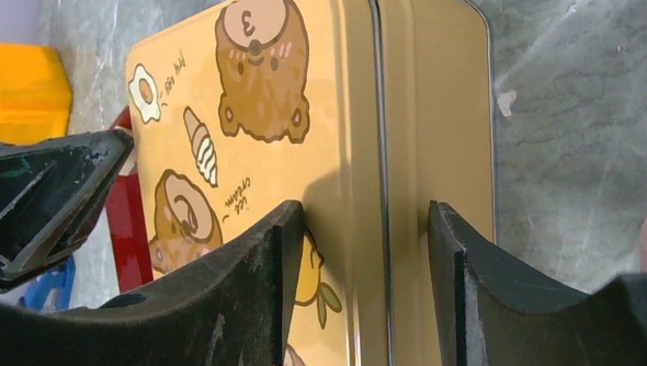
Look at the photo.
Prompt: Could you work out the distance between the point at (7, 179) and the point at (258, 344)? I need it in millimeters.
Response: Approximately 230 mm.

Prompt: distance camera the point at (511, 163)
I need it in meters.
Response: Its depth is about 0.167 m.

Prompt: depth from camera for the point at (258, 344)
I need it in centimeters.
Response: Depth: 9.8 cm.

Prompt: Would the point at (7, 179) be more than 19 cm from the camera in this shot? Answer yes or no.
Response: Yes

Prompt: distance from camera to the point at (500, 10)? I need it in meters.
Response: Its depth is about 0.163 m.

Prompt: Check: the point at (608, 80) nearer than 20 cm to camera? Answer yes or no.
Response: Yes

